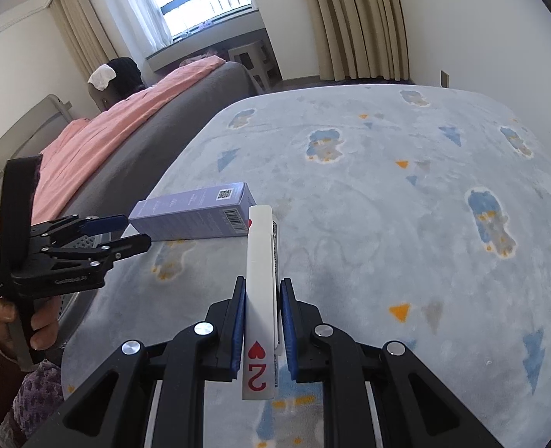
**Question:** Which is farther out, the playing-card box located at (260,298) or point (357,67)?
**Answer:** point (357,67)

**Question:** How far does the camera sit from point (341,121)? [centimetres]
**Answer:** 33.7 centimetres

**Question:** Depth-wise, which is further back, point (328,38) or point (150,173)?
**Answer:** point (328,38)

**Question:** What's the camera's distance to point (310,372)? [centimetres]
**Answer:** 6.3 centimetres

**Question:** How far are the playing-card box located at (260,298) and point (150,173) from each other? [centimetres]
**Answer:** 60.8 centimetres

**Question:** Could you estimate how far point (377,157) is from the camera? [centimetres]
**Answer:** 26.2 centimetres

